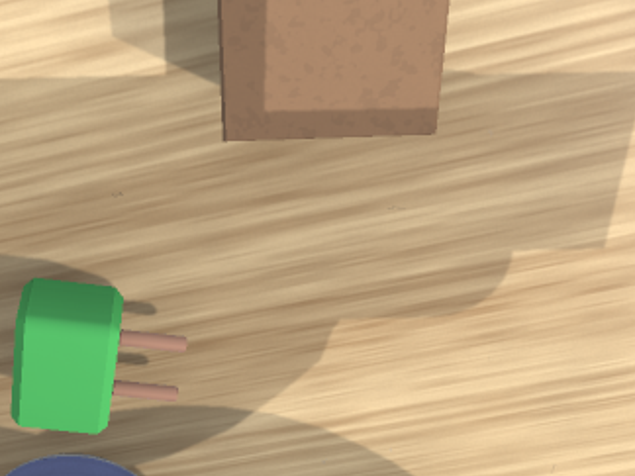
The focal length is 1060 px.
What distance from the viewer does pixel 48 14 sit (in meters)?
0.237

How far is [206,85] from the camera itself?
0.823 ft

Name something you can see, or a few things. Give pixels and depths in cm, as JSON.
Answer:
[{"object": "charger", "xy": [75, 357], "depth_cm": 27.1}]

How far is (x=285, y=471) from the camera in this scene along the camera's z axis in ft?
1.092

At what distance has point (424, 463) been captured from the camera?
13.20 inches

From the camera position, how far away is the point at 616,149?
0.891ft

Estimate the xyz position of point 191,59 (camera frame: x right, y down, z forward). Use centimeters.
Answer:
(-3.0, -4.2, 24.7)

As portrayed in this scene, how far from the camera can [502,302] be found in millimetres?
298

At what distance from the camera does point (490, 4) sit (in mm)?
245

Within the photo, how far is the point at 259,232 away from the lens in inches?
10.92
